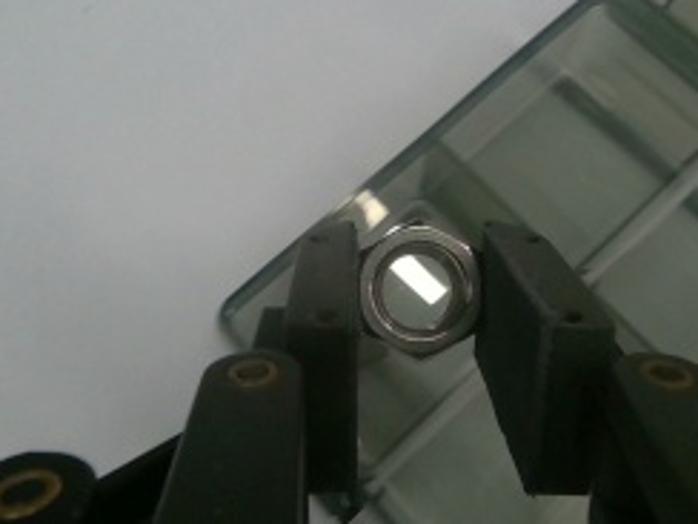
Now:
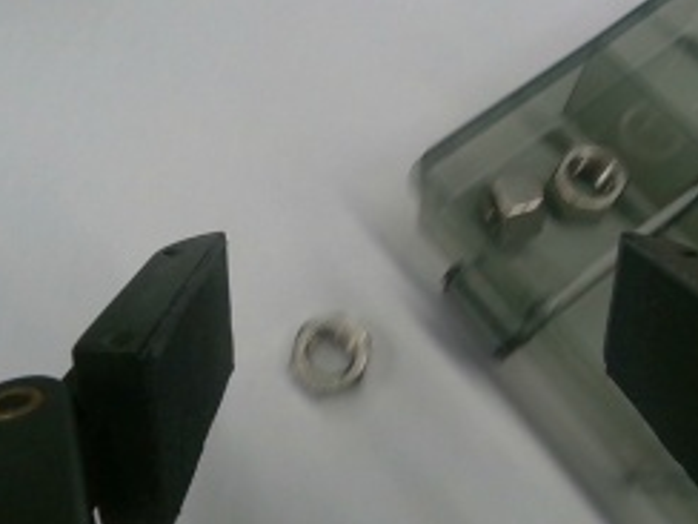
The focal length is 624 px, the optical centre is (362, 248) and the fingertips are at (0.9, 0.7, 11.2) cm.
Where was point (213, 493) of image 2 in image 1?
out of view
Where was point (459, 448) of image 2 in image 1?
out of view
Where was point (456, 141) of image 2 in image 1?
[258, 284]
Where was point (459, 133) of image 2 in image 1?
[261, 274]
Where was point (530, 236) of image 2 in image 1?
[380, 355]
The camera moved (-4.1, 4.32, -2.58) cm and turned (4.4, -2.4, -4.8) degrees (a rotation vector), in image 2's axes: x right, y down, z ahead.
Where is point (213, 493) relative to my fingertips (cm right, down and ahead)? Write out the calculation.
Match in image 1: out of view, so can't triangulate
Depth ≈ 17.1 cm
Right of the camera = (x − centre x) × depth ÷ focal length = (213 − 362) × 17.1 ÷ 624 = -4.1 cm
Down from the camera = (y − centre y) × depth ÷ focal length = (493 − 248) × 17.1 ÷ 624 = 6.7 cm
Offset = (right, down, depth) − fingertips = (-4.1, 6.7, 17.1) − (0.9, 0.7, 11.2) = (-5.0, 6.0, 5.9) cm
Between the fingers? no
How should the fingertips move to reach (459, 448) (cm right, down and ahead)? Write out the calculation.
Match in image 1: out of view, so can't triangulate
Depth ≈ 17.4 cm
Right of the camera = (x − centre x) × depth ÷ focal length = (459 − 362) × 17.4 ÷ 624 = 2.7 cm
Down from the camera = (y − centre y) × depth ÷ focal length = (448 − 248) × 17.4 ÷ 624 = 5.6 cm
Offset = (right, down, depth) − fingertips = (2.7, 5.6, 17.4) − (0.9, 0.7, 11.2) = (1.8, 4.9, 6.2) cm
Between the fingers? no
